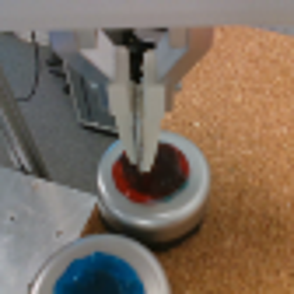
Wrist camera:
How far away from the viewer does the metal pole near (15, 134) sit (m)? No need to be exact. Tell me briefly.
It's about 0.68 meters away.
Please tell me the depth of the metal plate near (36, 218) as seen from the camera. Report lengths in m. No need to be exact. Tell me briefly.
I'd say 0.72 meters.
